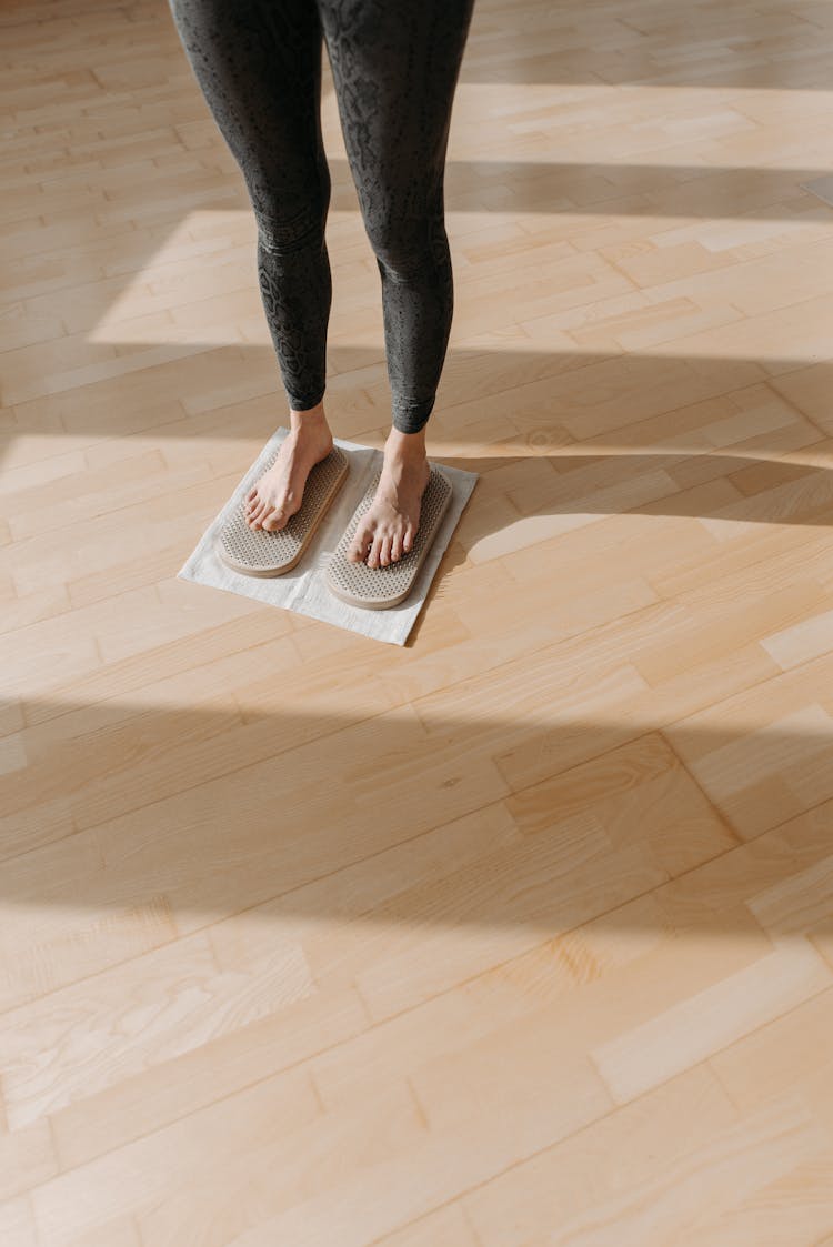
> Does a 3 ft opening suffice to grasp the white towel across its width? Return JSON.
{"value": true}
